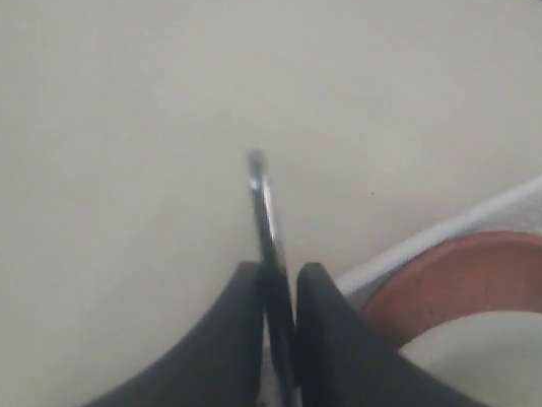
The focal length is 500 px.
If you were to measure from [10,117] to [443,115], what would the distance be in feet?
0.772

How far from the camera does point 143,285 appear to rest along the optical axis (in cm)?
22.8

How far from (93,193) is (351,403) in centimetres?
20.3

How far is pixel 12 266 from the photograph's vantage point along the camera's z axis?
22.0cm

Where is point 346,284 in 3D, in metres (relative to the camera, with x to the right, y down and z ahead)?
(0.036, 0.038, 0.239)

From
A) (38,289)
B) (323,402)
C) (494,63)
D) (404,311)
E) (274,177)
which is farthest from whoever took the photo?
(494,63)

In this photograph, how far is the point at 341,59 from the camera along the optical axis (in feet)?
0.974

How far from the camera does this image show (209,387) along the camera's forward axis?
6.6cm

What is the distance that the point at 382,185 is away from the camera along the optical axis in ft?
0.874

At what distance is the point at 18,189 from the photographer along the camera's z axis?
0.765 ft

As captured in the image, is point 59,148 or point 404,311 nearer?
point 404,311

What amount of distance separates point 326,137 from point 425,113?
68 millimetres

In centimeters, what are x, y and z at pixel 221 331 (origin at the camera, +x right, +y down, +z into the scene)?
(-0.8, 2.1, 8.4)

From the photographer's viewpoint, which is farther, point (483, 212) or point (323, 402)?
point (483, 212)

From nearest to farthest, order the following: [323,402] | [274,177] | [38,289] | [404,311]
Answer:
1. [323,402]
2. [404,311]
3. [38,289]
4. [274,177]

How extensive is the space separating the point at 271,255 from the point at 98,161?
95 millimetres

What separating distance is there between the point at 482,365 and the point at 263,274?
11.0 centimetres

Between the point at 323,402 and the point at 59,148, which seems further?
the point at 59,148

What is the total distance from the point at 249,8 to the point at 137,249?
16.1cm

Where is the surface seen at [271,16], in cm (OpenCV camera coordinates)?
(0.0, -11.4, 30.0)

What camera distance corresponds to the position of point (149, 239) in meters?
0.236

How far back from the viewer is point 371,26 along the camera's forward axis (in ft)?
1.031

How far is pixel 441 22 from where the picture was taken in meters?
0.330
